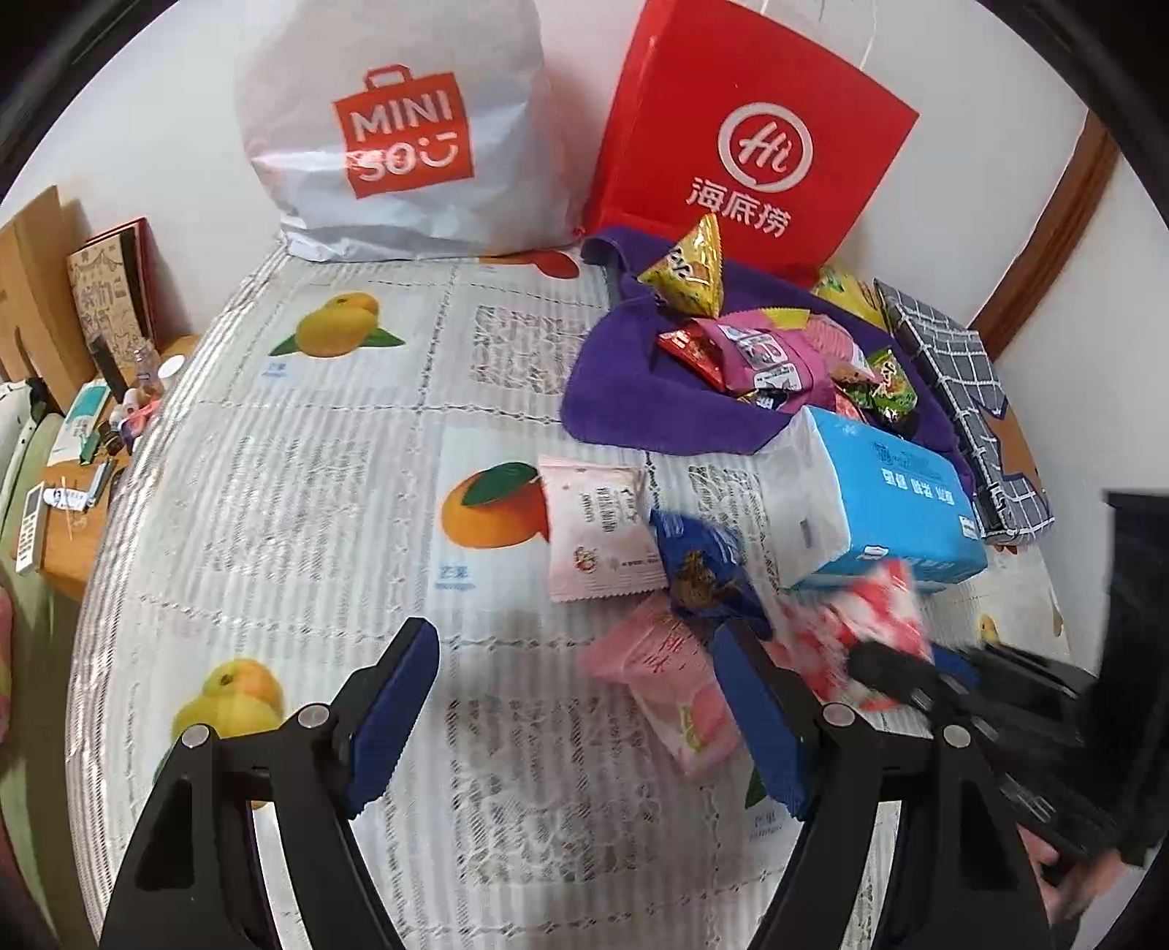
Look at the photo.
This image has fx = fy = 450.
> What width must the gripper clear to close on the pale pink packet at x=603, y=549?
4.1 cm.
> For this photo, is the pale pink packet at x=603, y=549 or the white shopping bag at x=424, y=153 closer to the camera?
The pale pink packet.
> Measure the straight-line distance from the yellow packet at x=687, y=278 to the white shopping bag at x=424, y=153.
19.9 cm.
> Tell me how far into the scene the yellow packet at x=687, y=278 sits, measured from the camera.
25.6 cm.
